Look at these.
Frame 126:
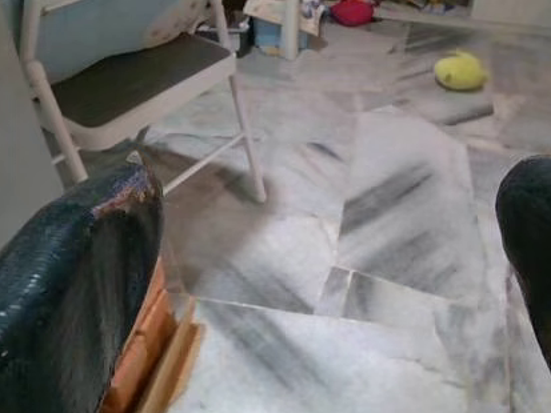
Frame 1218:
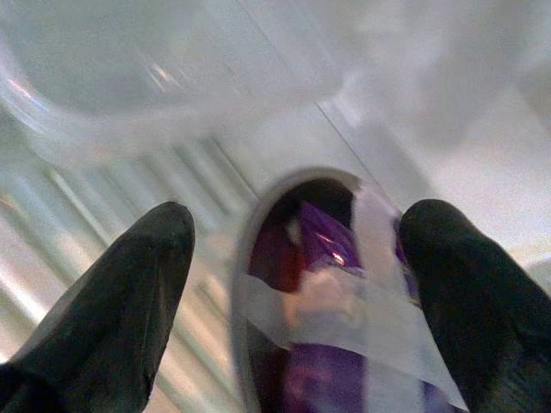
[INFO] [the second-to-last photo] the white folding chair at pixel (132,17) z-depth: 0.90 metres
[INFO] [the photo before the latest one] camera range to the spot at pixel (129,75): 0.94 metres
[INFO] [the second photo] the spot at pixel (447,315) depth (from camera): 0.08 metres
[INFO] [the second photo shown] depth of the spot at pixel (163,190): 0.30 metres
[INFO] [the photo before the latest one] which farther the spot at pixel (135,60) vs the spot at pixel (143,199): the spot at pixel (135,60)
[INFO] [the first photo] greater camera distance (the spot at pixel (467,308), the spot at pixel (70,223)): the spot at pixel (467,308)
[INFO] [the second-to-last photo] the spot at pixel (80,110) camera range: 0.85 metres
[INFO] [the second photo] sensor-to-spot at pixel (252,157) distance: 0.34 metres
